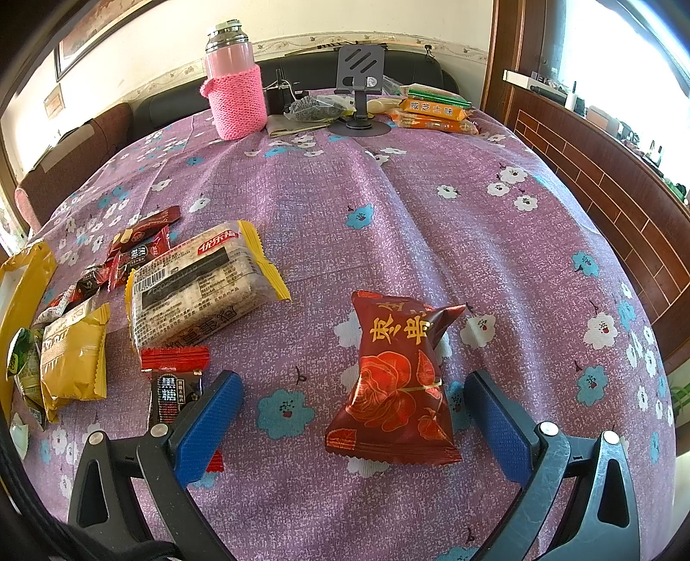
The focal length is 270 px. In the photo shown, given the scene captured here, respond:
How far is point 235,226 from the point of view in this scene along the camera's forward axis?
0.509 feet

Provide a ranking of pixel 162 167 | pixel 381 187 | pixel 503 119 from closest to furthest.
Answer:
pixel 381 187 < pixel 162 167 < pixel 503 119

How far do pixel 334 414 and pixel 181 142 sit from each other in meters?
0.500

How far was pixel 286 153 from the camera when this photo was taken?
0.810ft

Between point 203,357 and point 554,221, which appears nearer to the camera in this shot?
point 203,357

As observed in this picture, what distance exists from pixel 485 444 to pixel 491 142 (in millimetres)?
341

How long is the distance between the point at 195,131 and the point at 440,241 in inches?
19.39

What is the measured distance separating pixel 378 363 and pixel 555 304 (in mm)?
123

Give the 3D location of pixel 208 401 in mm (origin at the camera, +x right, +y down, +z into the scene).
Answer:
(-52, 38, 81)

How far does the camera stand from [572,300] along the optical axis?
12.3 centimetres

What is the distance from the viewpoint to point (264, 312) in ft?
0.439

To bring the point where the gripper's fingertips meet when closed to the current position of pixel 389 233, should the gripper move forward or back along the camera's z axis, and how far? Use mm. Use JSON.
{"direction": "forward", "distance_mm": 30}

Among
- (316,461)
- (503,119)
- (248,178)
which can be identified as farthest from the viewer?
(503,119)

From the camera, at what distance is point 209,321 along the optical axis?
0.117m

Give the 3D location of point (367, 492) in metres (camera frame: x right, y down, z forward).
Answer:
(0.006, 0.076, 0.082)

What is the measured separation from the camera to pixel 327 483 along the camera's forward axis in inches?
3.36

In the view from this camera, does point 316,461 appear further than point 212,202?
No

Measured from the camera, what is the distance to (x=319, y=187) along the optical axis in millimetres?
201

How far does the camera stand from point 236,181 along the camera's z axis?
21.4cm

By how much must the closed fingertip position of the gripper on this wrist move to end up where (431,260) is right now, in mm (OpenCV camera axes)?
(45, -57, 20)

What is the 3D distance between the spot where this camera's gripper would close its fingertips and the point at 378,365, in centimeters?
4.8

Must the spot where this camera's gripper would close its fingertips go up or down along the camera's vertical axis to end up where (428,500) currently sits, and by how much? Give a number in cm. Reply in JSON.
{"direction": "down", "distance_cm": 4.3}

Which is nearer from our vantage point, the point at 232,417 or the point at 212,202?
the point at 232,417

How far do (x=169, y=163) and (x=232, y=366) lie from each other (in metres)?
0.310

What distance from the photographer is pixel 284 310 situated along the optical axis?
0.135 meters

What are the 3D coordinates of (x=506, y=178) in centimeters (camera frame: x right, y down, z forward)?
(13.8, -10.4, 19.0)

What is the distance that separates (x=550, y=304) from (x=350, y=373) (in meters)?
0.124
